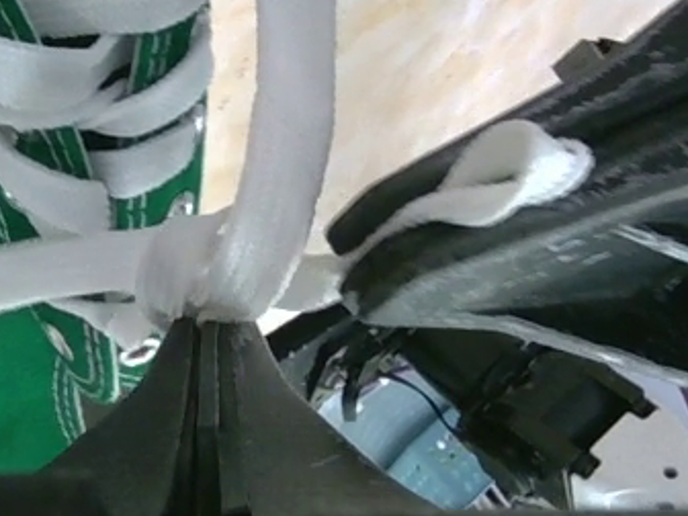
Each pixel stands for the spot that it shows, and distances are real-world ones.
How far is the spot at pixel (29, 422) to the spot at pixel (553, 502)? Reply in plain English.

As the crow flies, the spot at pixel (29, 422) to the spot at pixel (553, 502) is 363 mm.

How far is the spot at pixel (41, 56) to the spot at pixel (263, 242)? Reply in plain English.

As the crow flies, the spot at pixel (41, 56) to the spot at pixel (263, 242) is 41 mm.

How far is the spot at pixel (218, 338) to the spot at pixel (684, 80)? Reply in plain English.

As the crow flies, the spot at pixel (218, 338) to the spot at pixel (684, 80) is 73 mm.

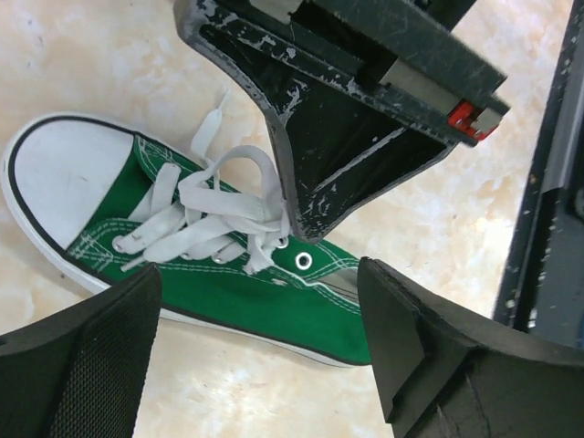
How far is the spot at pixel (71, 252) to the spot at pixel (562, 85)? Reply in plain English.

As the crow flies, the spot at pixel (71, 252) to the spot at pixel (562, 85) is 523 mm.

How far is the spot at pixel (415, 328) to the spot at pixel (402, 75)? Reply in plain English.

As the crow flies, the spot at pixel (415, 328) to the spot at pixel (402, 75) is 66 mm.

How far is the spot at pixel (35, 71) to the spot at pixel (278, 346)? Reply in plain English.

As the crow flies, the spot at pixel (35, 71) to the spot at pixel (278, 346) is 234 mm.

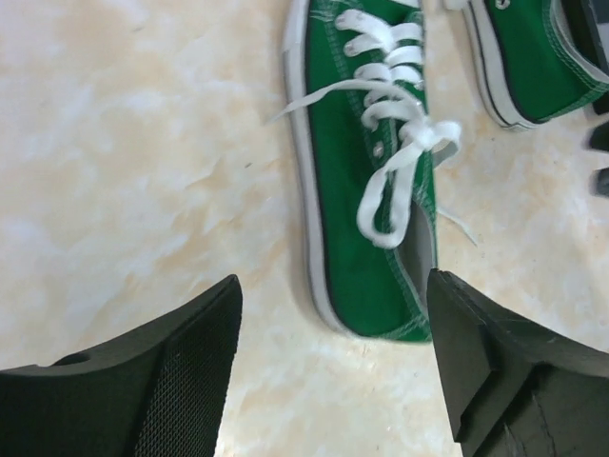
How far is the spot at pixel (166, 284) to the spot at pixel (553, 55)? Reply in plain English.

As the crow flies, the spot at pixel (166, 284) to the spot at pixel (553, 55) is 295 mm.

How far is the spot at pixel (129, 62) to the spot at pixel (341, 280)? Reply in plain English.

As the crow flies, the spot at pixel (129, 62) to the spot at pixel (341, 280) is 169 mm.

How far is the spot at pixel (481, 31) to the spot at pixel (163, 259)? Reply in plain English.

As the crow flies, the spot at pixel (481, 31) to the spot at pixel (163, 259) is 284 mm.

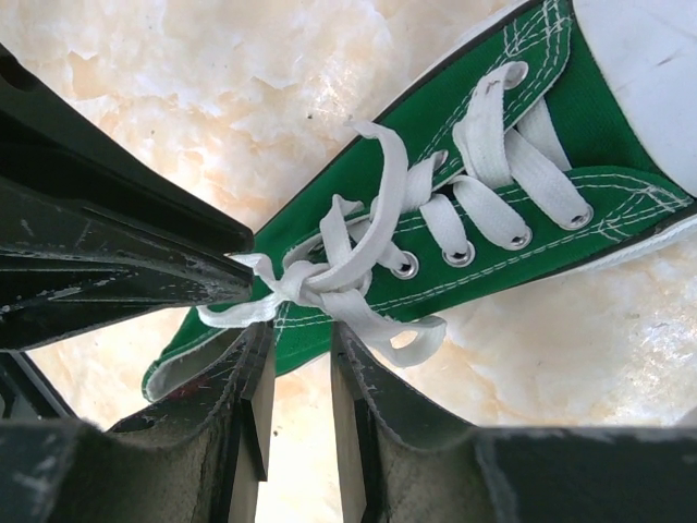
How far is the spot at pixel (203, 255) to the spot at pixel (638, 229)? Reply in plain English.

As the crow flies, the spot at pixel (203, 255) to the spot at pixel (638, 229) is 128 mm.

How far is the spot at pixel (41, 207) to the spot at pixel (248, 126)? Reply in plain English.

As the crow flies, the spot at pixel (41, 207) to the spot at pixel (248, 126) is 151 mm.

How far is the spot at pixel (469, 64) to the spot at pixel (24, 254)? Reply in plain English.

As the crow flies, the spot at pixel (469, 64) to the spot at pixel (24, 254) is 144 mm.

